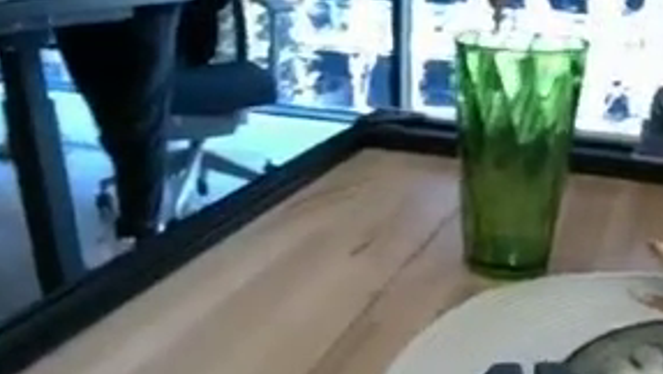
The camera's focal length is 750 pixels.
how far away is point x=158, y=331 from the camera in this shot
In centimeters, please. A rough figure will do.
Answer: The camera is 46 centimeters from point x=158, y=331.
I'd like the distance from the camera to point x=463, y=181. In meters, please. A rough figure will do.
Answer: The camera is 0.51 meters from point x=463, y=181.
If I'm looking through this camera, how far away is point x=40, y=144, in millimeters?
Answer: Depth: 1486 millimeters.
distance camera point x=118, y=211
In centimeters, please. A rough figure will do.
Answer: The camera is 254 centimeters from point x=118, y=211.
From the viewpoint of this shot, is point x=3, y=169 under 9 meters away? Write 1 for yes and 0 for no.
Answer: 1
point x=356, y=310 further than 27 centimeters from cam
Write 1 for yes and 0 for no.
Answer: 1
